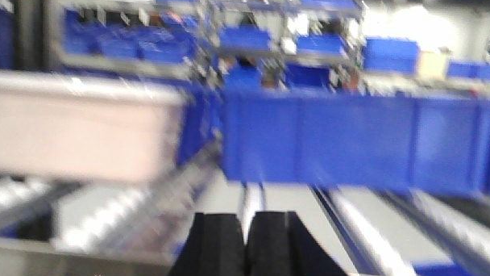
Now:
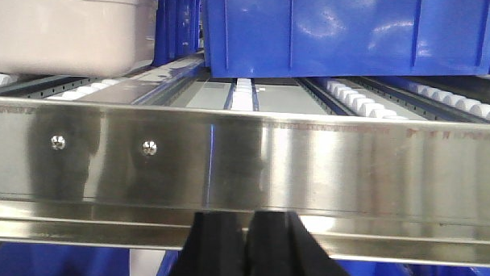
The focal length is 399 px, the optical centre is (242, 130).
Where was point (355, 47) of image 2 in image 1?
[357, 165]
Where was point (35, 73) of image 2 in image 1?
[72, 184]
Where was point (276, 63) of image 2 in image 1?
[285, 175]
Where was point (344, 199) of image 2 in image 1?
out of view
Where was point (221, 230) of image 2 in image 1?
on the gripper
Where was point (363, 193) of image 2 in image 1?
out of view
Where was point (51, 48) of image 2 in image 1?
[90, 166]
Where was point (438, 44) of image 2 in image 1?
[432, 168]
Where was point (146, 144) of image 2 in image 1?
out of view
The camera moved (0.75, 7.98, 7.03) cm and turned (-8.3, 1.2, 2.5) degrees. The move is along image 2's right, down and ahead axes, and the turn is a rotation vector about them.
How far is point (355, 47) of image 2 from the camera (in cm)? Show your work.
Match in image 1: (357, 165)
Lens distortion: small
With the camera's turn undone = (357, 165) rotated by (8.3, -1.2, -2.5) degrees = (348, 102)
Parallax in y = 102 − 47 = 55 px
Pixels from centre = 102 − 130 = -28 px
Depth = (focal length × move down − pixels from centre × move ahead) ÷ parallax = (399 × 7.98 − (-28) × 7.03) ÷ 55 = (3184.02 − (-196.84)) ÷ 55 = 3380.86 ÷ 55 = 61.5 cm
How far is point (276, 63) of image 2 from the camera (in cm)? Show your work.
Match in image 1: (285, 175)
Lens distortion: small
With the camera's turn undone = (285, 175) rotated by (8.3, -1.2, -2.5) degrees = (277, 115)
Parallax in y = 115 − 63 = 52 px
Pixels from centre = 115 − 130 = -15 px
Depth = (focal length × move down − pixels from centre × move ahead) ÷ parallax = (399 × 7.98 − (-15) × 7.03) ÷ 52 = (3184.02 − (-105.45)) ÷ 52 = 3289.47 ÷ 52 = 63.3 cm
